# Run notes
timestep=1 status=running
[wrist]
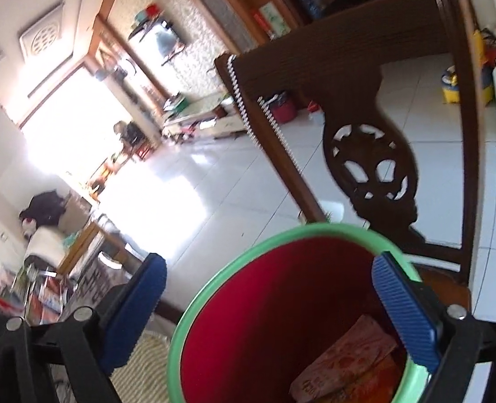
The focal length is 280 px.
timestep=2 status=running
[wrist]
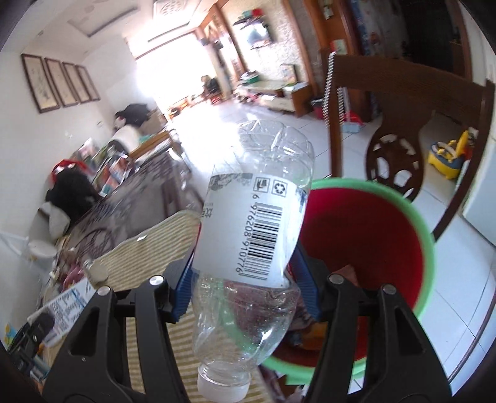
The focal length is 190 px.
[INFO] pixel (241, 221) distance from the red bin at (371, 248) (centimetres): 23.9
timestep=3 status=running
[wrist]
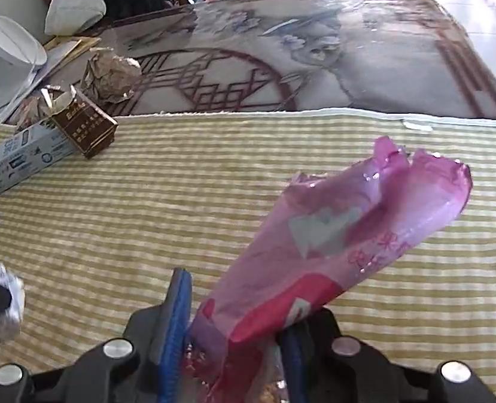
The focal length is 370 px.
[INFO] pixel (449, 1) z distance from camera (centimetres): 227.7
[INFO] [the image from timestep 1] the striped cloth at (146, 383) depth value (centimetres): 31.9
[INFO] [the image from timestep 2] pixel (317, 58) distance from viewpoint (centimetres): 172.0
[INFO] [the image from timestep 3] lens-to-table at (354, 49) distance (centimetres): 41.9
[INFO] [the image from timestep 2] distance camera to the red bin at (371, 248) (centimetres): 22.5
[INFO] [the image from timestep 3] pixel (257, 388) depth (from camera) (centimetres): 9.2
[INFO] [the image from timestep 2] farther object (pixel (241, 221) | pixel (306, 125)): pixel (306, 125)
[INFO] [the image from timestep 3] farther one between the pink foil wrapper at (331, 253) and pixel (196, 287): pixel (196, 287)
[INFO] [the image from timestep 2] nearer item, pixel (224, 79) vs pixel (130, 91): pixel (130, 91)
